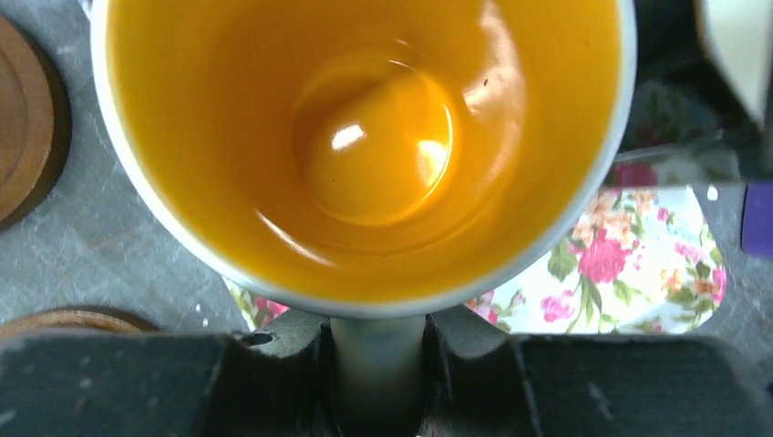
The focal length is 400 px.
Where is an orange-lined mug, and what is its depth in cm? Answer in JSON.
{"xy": [365, 143], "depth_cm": 13.3}
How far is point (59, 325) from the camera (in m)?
0.16
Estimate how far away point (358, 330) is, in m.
0.09
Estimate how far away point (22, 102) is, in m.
0.16
